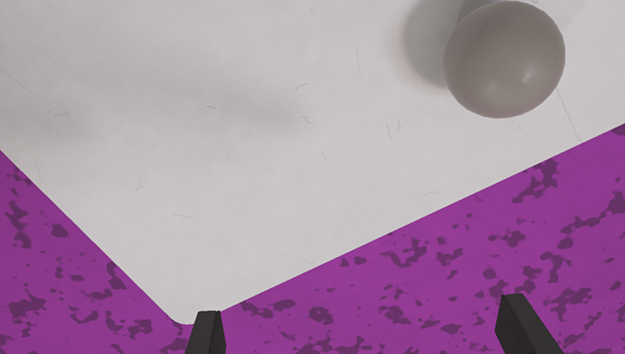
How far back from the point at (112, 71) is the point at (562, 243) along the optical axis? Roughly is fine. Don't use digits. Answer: Fifty-four millimetres
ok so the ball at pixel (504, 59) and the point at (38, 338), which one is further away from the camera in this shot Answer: The point at (38, 338)
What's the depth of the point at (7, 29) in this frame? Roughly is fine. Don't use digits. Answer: One hundred seventy-eight millimetres
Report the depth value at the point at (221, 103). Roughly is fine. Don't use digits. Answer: One hundred ninety-six millimetres
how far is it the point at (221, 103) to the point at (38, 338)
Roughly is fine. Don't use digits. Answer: One hundred sixty-eight millimetres
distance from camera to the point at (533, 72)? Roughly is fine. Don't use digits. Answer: One hundred fifty-four millimetres
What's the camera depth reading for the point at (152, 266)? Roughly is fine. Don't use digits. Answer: Two hundred thirty-six millimetres
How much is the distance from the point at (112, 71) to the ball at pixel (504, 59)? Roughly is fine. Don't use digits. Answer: One hundred forty millimetres
